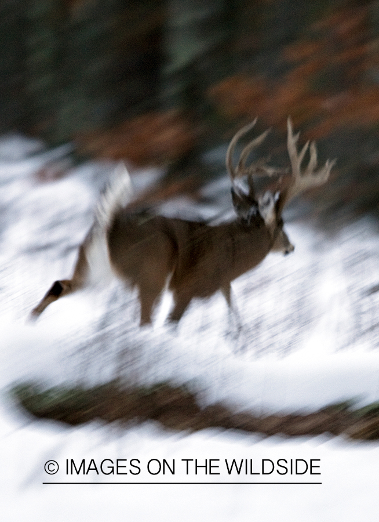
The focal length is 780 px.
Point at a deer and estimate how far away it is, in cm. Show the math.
Location: (189, 240)
Opposite edges: (31, 312), (332, 164)
Apparent size = sqrt((332 - 31)^2 + (312 - 164)^2) = 335 px
Physical size ≈ 190.0 cm
Distance = focal length * physical size / apparent size = 780 * 190.0 / 335 = 442.4 cm
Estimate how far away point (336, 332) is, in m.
4.464
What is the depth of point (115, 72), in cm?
441.6
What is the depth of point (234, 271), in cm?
442.7
